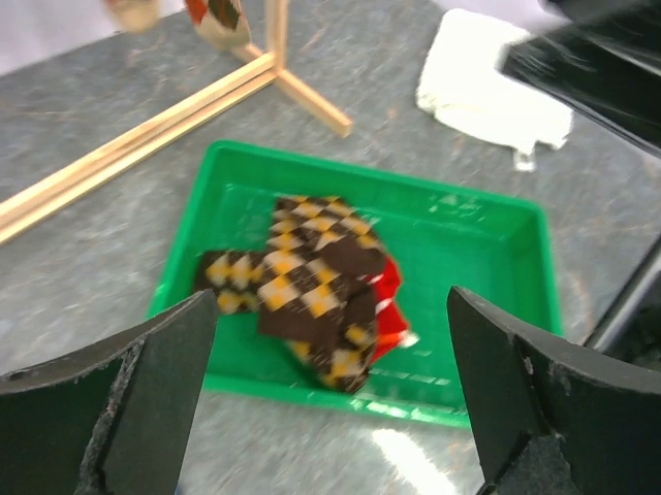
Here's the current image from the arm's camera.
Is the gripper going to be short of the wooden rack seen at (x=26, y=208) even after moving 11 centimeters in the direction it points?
Yes

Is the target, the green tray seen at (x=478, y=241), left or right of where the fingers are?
right

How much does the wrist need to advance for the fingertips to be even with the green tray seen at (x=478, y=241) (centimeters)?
23.4

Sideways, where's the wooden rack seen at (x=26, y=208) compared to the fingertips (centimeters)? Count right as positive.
-29.9

